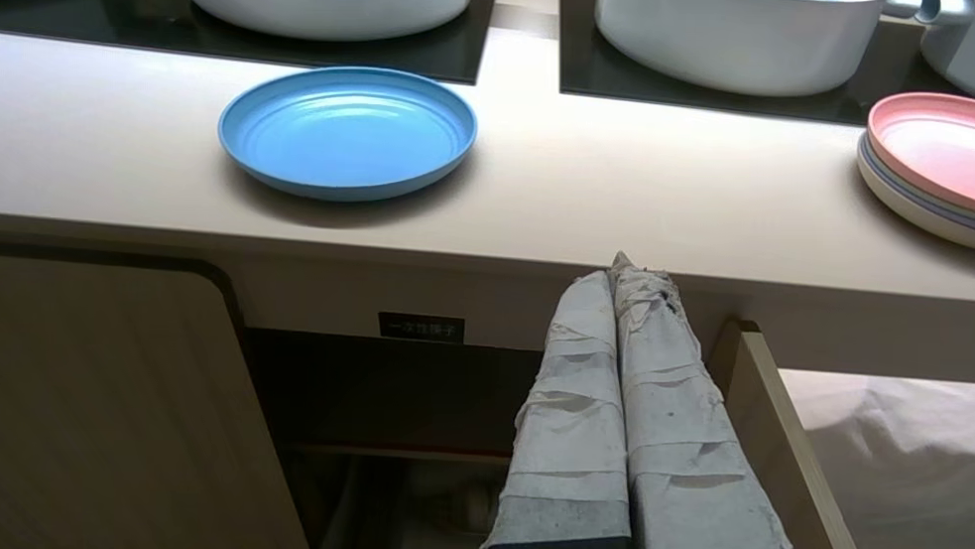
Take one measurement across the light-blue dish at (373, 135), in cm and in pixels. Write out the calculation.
Actual size ≈ 19.7 cm
Opposite edges: (219, 135), (475, 135)
Apparent size = 475 - 219 = 256 px
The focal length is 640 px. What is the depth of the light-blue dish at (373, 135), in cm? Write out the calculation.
Depth = focal length · actual size / apparent size = 640 · 19.7 / 256 = 49.2 cm
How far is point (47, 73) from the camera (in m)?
0.559
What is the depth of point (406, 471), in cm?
99.7
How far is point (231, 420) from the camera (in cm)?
57.6
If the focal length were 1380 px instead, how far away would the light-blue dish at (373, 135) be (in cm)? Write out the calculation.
Depth = focal length · actual size / apparent size = 1380 · 19.7 / 256 = 106.2 cm
